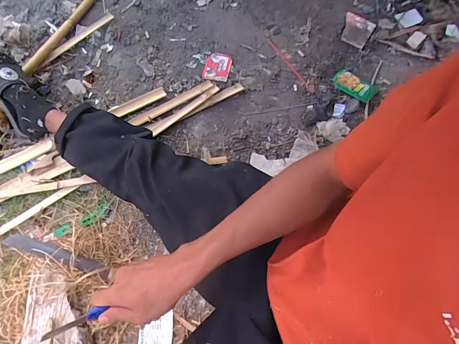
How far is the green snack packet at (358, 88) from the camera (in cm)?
91.6
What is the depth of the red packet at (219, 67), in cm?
94.4
